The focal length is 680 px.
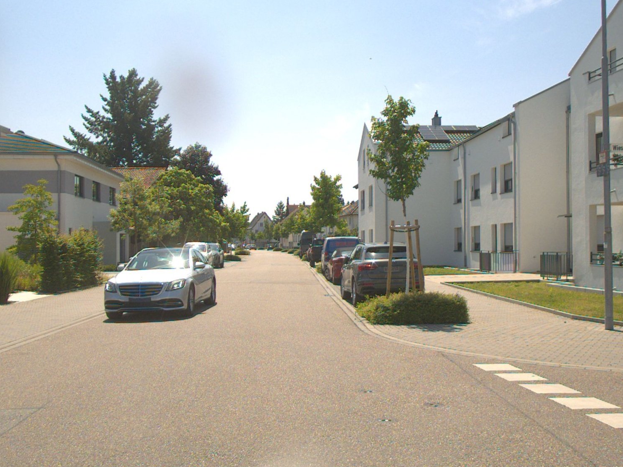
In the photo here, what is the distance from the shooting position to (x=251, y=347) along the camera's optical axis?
33.8 ft

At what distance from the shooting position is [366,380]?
7.61m

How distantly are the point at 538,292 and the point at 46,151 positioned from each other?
95.2ft

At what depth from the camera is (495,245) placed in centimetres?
3601

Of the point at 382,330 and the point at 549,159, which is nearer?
the point at 382,330

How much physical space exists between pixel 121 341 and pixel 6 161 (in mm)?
30119

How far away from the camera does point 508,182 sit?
34704 mm

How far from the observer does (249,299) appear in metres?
20.3

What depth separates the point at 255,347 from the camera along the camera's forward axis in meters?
10.3

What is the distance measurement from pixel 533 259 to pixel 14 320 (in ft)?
78.6

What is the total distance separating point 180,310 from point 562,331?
26.4 ft

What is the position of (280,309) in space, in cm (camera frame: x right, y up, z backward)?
(-77, -180, -1683)

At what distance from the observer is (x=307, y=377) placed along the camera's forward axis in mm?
7861

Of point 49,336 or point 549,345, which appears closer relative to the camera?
point 549,345

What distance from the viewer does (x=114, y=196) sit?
50.9 m

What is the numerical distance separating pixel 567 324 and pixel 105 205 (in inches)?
1572

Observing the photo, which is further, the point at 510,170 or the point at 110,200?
the point at 110,200

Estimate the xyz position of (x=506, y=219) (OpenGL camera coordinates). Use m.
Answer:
(9.72, 0.68, -33.75)

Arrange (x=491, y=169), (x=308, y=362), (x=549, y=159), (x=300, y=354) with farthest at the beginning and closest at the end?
(x=491, y=169) > (x=549, y=159) > (x=300, y=354) > (x=308, y=362)

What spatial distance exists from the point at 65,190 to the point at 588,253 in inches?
1104

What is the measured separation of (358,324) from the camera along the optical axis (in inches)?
536

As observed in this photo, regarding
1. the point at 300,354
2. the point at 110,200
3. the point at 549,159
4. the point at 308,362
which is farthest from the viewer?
the point at 110,200

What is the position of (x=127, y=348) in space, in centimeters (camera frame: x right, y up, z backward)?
(-279, -167, -1031)
